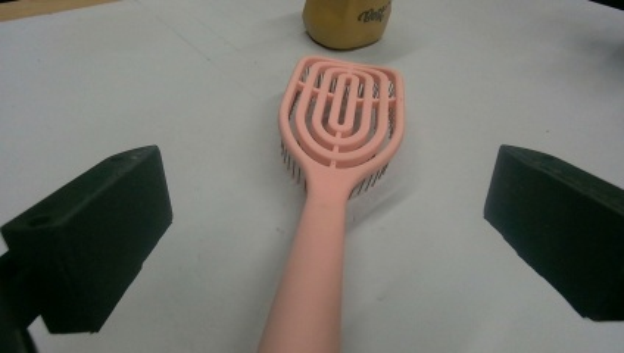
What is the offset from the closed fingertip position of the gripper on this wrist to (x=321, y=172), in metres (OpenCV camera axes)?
(0.000, 0.002, 0.057)

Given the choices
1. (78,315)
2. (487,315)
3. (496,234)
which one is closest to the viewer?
(78,315)

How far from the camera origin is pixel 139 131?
210 millimetres

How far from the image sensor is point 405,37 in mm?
339

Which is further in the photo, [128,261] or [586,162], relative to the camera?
[586,162]

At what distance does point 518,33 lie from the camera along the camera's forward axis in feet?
1.23

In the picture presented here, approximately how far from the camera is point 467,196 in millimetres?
199

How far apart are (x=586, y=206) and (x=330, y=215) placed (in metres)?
0.09

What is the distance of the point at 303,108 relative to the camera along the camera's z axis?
188 mm

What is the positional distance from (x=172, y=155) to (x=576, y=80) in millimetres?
375

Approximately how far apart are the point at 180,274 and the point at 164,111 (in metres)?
0.13

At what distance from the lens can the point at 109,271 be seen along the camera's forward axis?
0.06 m

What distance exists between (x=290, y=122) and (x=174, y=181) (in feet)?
0.25

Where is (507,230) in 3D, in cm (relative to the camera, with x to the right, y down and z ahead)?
(5.1, 1.4, 8.3)

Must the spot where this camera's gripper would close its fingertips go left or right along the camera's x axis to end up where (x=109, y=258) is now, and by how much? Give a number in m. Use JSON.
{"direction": "left", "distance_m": 0.046}

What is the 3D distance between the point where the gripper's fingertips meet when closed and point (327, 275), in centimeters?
4.4

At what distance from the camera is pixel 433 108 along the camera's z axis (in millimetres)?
258

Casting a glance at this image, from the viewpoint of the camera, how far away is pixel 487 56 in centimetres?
32.8

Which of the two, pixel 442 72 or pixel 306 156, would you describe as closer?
pixel 306 156

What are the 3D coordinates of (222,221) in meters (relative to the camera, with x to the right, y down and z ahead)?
(-0.048, 0.024, 0.171)

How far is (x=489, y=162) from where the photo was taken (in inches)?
8.76

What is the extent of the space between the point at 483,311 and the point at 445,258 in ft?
0.10

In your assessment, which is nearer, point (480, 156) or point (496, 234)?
point (496, 234)

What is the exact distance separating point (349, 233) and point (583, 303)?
0.375 ft

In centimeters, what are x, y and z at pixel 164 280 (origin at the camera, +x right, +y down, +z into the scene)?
(-6.9, 4.8, 14.7)

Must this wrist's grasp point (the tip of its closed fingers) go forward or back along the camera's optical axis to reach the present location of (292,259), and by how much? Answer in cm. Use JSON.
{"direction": "forward", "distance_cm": 2.0}

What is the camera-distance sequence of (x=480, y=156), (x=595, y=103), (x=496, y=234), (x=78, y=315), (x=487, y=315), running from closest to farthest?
(x=78, y=315) → (x=487, y=315) → (x=496, y=234) → (x=480, y=156) → (x=595, y=103)
